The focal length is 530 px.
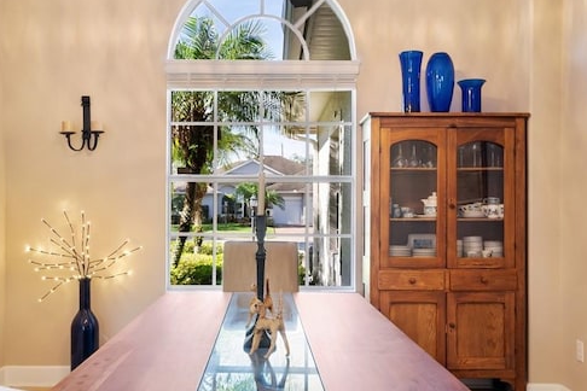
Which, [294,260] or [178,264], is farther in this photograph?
[178,264]

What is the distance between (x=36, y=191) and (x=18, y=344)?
39.5 inches

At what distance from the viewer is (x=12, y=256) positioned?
133 inches

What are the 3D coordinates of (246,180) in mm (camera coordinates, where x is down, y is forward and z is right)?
(-101, 3588, -316)

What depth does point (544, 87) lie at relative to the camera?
10.7 ft

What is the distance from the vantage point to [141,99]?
11.3ft

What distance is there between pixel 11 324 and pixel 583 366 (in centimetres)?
347

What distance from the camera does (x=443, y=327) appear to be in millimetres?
3110

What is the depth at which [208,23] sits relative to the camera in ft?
11.7

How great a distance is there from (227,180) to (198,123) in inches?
16.8

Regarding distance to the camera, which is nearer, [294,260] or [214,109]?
[294,260]

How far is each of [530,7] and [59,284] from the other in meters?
3.41

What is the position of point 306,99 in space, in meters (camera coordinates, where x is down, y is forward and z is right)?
(-0.65, 3.62, 0.08)

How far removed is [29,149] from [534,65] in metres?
3.18

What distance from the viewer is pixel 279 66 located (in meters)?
3.51

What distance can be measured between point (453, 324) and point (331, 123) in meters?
1.48

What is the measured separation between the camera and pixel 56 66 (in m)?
3.40

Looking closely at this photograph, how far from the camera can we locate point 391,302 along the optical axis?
3.10 m

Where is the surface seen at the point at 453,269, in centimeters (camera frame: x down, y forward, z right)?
(43, 311, 92)

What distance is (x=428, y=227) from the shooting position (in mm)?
3152

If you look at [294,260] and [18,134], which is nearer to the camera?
[294,260]
